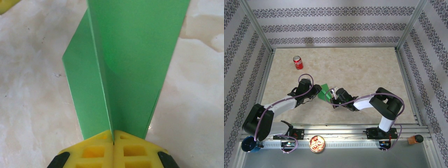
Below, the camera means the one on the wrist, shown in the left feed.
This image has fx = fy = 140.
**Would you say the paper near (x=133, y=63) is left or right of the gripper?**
The answer is right.

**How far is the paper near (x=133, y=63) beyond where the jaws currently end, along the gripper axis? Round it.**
0.04 m from the fingertips.

